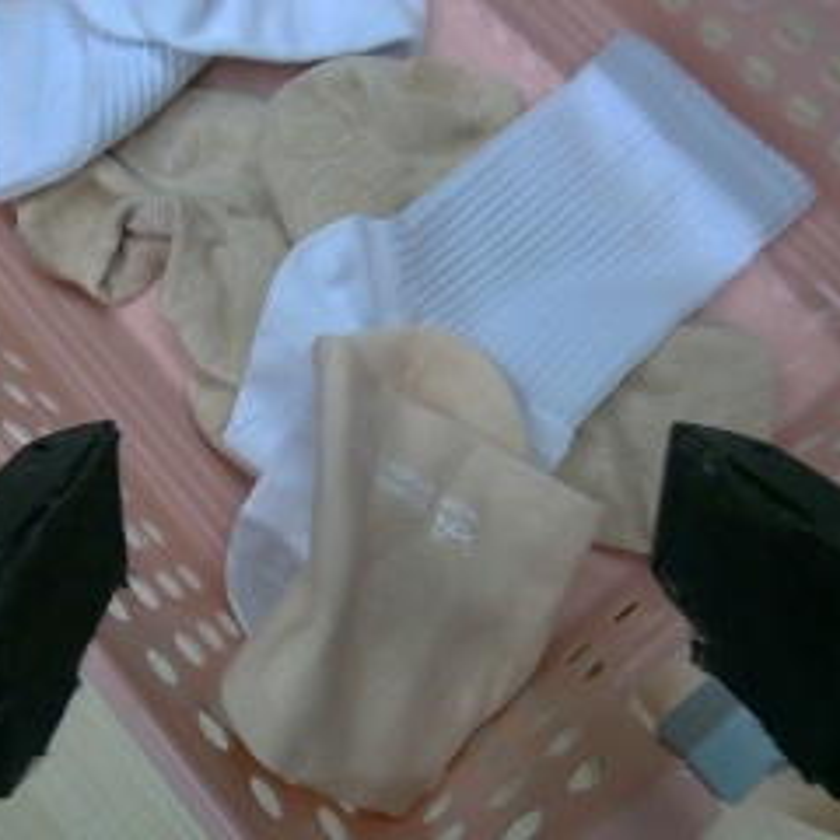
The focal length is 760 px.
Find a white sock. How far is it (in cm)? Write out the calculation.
Location: (610, 208)
Opposite edges: (409, 208), (600, 393)
Apparent span = sqrt((600 - 409)^2 + (393 - 208)^2) = 266 px
Actual span: about 6.5 cm
Depth = focal length * actual span / apparent span = 760 * 6.5 / 266 = 18.6 cm
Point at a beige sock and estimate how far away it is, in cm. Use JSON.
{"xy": [390, 656], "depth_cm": 15.6}
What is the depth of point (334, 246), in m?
0.192
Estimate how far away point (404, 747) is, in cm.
15.9
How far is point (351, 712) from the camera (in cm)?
15.0
